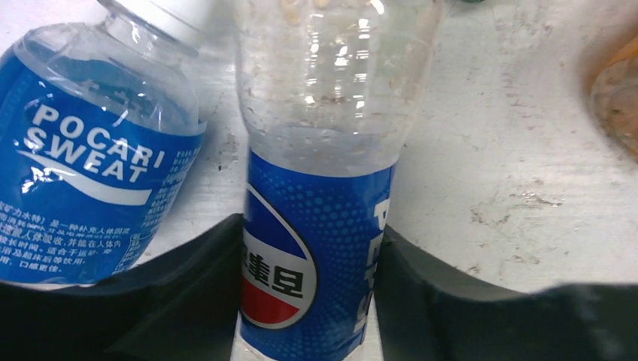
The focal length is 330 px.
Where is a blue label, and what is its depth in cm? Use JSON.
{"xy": [315, 216], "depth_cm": 9.9}
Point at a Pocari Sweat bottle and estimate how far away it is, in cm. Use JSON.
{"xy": [102, 127], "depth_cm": 9.6}
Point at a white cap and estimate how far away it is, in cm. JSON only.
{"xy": [180, 16], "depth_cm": 9.8}
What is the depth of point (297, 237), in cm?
10.2
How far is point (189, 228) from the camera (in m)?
0.16
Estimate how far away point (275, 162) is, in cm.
9.7
